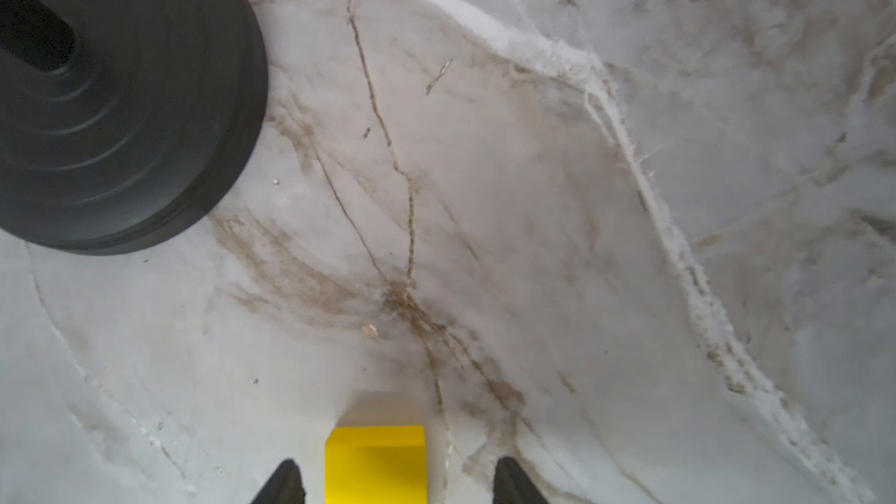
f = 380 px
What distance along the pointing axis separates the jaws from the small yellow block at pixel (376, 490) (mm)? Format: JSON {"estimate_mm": 10}
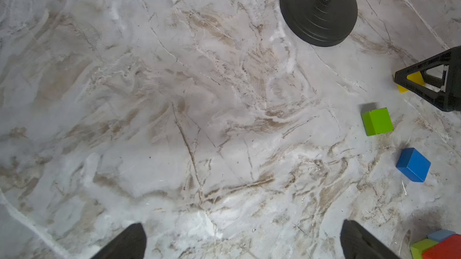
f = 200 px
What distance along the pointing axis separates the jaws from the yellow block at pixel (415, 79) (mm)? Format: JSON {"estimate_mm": 218}
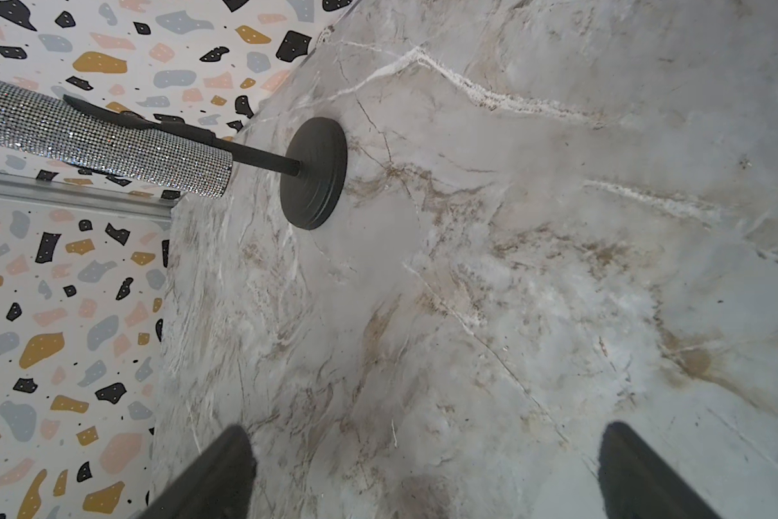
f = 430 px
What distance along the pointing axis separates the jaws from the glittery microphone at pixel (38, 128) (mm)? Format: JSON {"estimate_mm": 214}
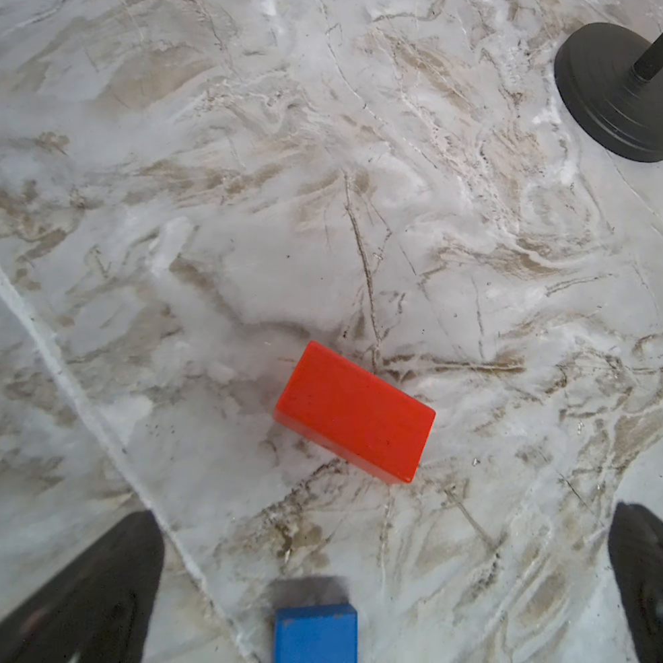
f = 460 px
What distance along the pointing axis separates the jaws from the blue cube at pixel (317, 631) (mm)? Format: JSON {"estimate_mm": 34}
